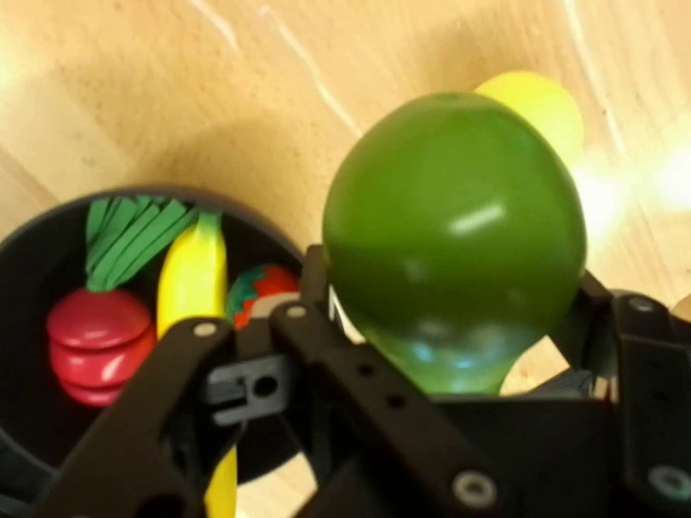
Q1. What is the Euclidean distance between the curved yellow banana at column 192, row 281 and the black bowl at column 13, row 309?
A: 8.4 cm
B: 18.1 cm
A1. A: 8.4 cm

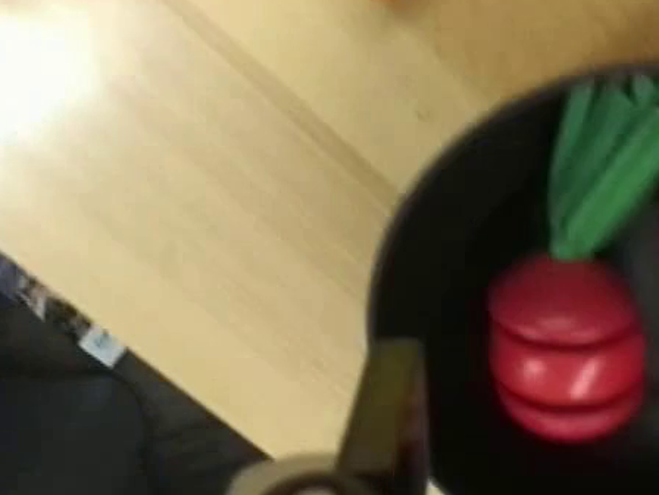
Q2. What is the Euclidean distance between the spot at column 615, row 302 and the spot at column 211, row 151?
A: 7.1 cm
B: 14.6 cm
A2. B: 14.6 cm

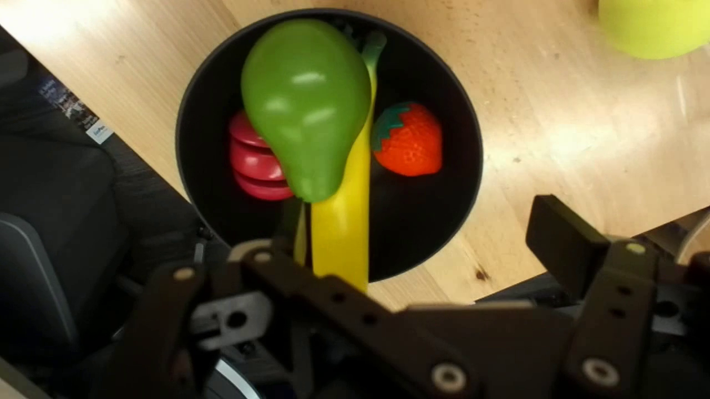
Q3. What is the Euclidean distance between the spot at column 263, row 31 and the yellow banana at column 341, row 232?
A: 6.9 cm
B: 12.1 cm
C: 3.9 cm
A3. B: 12.1 cm

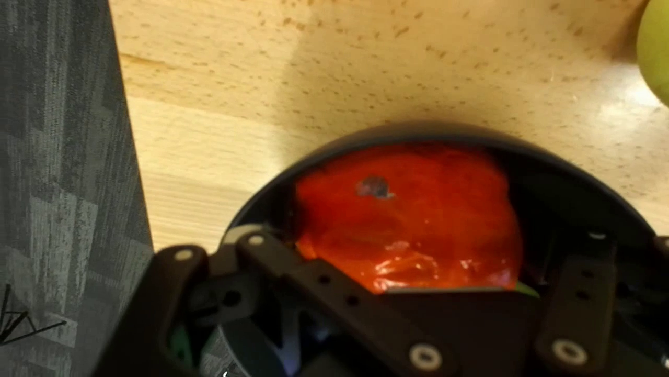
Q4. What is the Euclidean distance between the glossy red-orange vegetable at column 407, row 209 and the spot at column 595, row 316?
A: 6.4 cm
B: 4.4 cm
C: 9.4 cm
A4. A: 6.4 cm

